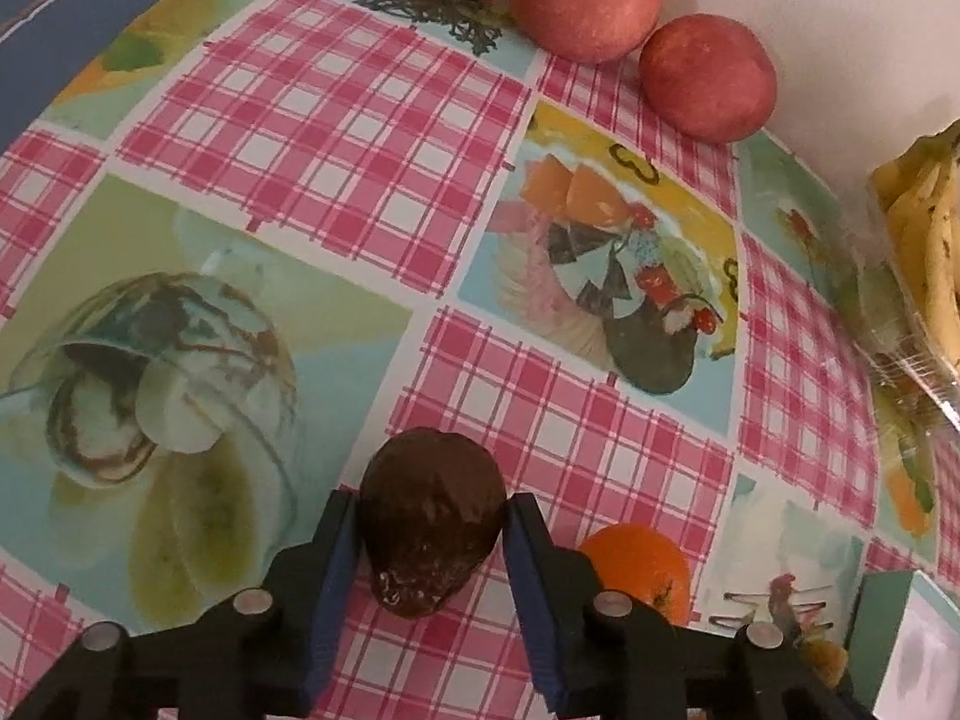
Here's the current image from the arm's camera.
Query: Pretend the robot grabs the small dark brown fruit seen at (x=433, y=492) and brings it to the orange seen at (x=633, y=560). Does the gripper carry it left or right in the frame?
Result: right
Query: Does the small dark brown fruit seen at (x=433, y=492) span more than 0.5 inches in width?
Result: yes
